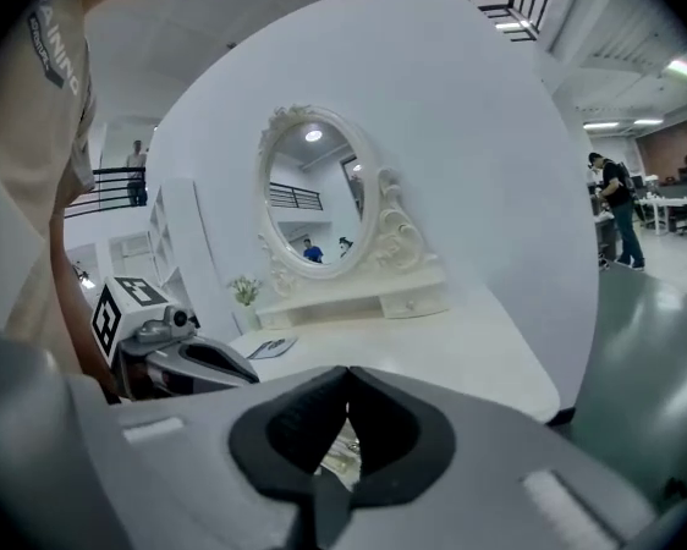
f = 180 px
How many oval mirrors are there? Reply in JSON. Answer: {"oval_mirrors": 1}
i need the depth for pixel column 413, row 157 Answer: 48.3 centimeters
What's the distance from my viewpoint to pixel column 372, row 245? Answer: 60.5 centimeters
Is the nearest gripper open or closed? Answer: Closed, or nearly so
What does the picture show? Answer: A wrist or hand-held gripper camera view shows a white vanity table with an ornate oval mirror, a second gripper with a marker cube at the left, and people in the background of a large indoor space.
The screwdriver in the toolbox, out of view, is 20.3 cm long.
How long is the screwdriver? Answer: The screwdriver is 20.3 cm long.
